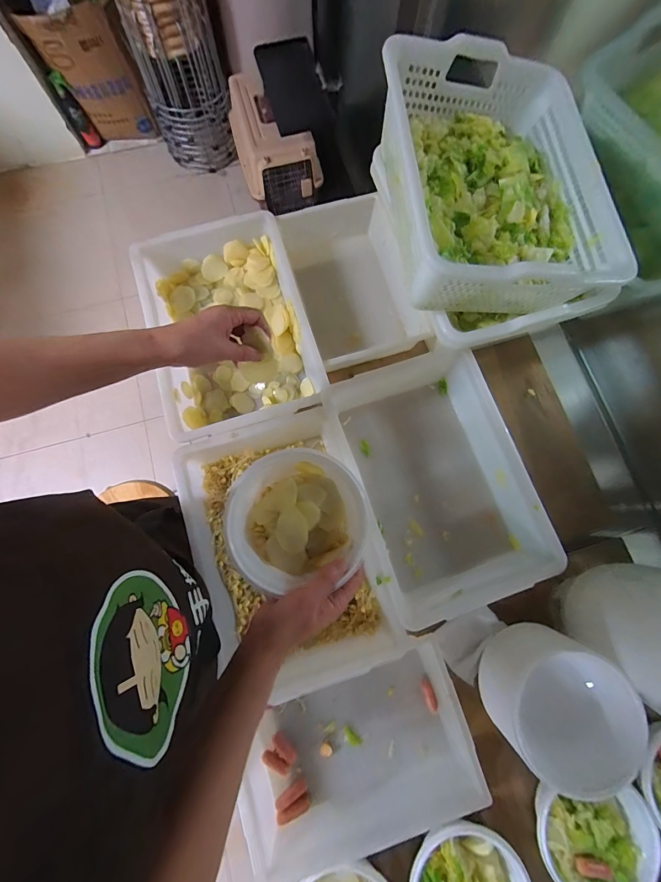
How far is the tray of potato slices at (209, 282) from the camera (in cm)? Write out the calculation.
Endpoints: (200, 225), (257, 423)
Physical span ≈ 38.1 cm
Span in pixels = √((257 - 200)² + (423 - 225)²) = 206 px
Focal length ≈ 340 px
Depth = focal length · physical span / span in pixels = 340 · 38.1 / 206 = 62.9 cm
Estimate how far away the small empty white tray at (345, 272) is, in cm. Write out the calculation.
Endpoints: (330, 203), (382, 358)
Physical span ≈ 32.7 cm
Span in pixels = √((382 - 330)² + (358 - 203)²) = 163 px
Depth = focal length · physical span / span in pixels = 340 · 32.7 / 163 = 68.2 cm
